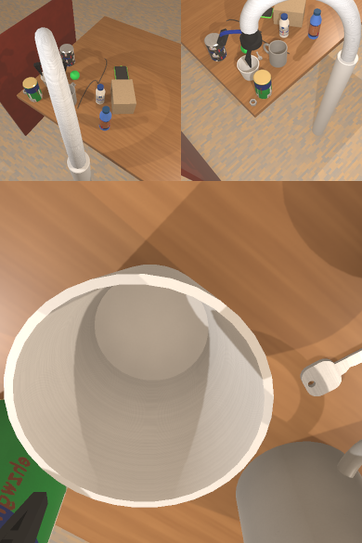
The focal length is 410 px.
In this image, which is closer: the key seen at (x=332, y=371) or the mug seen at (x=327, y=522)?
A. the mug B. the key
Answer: A
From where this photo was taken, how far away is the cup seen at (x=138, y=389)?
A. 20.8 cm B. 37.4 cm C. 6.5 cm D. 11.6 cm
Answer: A
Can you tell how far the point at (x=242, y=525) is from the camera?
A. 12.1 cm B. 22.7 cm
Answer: B
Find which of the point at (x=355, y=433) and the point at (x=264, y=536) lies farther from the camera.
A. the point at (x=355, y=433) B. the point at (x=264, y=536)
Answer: A
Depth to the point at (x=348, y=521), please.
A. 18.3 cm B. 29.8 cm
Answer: A
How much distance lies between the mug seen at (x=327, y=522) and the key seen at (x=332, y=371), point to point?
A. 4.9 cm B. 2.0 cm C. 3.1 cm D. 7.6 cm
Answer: D
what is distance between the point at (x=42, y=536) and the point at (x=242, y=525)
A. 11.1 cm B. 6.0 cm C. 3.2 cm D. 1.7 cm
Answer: A
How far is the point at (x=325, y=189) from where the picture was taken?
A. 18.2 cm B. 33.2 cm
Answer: A
